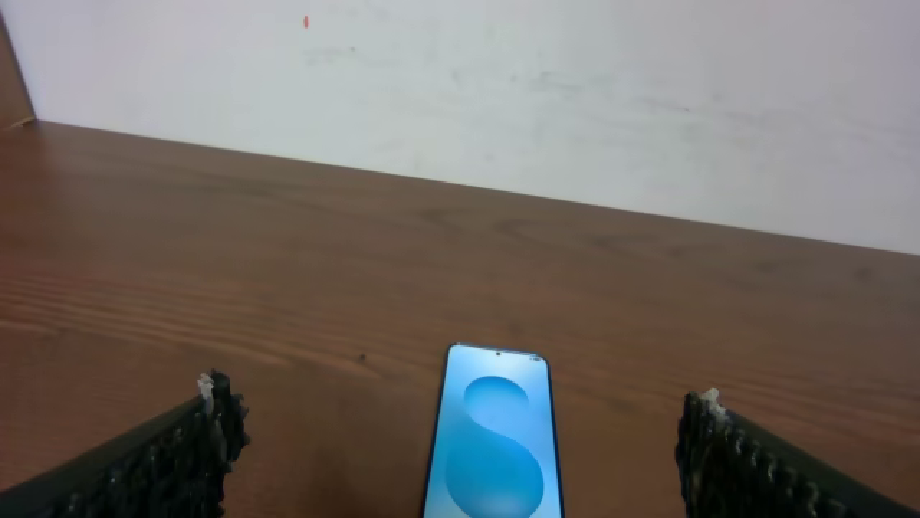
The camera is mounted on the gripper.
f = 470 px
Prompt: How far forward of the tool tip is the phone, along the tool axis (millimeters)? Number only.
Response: 118

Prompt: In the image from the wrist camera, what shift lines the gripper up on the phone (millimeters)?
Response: 18 right, 148 down

